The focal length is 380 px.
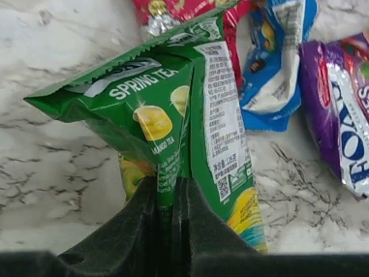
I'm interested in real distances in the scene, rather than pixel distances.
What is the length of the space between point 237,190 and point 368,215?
19.1 cm

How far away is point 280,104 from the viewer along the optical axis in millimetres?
232

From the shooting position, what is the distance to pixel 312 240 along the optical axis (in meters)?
0.28

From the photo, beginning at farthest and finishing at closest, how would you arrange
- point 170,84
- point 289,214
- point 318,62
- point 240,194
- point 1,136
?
point 289,214
point 318,62
point 1,136
point 240,194
point 170,84

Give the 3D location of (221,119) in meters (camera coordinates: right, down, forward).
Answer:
(0.016, -0.008, 0.163)

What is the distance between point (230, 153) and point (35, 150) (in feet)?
0.35

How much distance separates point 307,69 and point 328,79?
21 millimetres

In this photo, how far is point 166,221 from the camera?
4.75 inches

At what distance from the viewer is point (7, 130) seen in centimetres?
20.0

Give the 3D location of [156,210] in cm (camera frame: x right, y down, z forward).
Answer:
(-0.8, 2.2, 11.5)

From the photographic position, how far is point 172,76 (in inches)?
5.24

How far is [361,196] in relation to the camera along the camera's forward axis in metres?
0.26

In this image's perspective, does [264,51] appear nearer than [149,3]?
No

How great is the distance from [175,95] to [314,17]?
0.477 ft

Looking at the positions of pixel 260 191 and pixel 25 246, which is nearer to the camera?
pixel 25 246

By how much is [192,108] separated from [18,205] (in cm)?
11.6

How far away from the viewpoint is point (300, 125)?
0.28 metres

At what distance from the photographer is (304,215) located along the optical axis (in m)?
0.28

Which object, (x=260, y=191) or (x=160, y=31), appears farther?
(x=260, y=191)

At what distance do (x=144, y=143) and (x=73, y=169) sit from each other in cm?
10.6

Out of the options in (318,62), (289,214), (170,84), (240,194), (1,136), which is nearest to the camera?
(170,84)

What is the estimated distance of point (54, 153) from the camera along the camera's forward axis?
0.688 ft

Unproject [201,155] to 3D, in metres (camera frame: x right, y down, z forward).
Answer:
(0.007, 0.007, 0.153)
